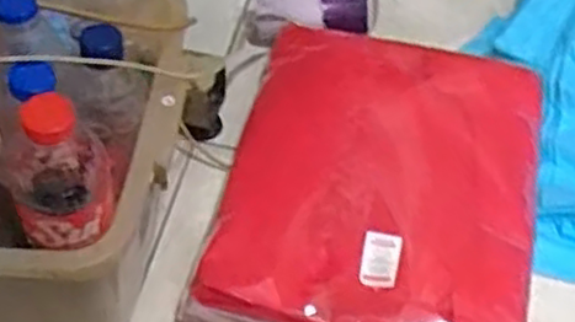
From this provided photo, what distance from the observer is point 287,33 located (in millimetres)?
901

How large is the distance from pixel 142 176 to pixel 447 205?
28.3 cm

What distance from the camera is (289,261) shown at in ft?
2.324

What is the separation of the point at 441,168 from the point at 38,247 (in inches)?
14.53

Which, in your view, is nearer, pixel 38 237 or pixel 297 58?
pixel 38 237

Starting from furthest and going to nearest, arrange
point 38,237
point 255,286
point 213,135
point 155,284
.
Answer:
point 213,135, point 155,284, point 255,286, point 38,237

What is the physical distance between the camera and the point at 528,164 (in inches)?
31.71

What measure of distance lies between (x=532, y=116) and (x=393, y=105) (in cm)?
14.0

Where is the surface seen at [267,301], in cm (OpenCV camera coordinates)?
(-1.6, 11.2, 69.0)

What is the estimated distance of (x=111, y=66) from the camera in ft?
1.966

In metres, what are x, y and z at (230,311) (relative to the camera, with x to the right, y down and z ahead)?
(-0.046, 0.121, 0.694)

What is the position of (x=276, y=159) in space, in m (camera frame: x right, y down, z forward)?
(-0.010, -0.002, 0.792)

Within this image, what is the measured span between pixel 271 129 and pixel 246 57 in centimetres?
13.9

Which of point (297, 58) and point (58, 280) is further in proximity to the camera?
point (297, 58)

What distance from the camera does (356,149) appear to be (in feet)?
2.519

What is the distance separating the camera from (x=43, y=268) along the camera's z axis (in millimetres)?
546

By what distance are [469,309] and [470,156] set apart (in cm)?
14.5

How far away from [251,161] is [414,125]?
5.99 inches

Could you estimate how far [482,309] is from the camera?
706 millimetres

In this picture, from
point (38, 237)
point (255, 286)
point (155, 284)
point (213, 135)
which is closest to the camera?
point (38, 237)

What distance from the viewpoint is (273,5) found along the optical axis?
921 mm

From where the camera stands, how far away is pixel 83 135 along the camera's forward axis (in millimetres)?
548

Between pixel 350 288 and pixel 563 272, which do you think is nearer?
pixel 350 288
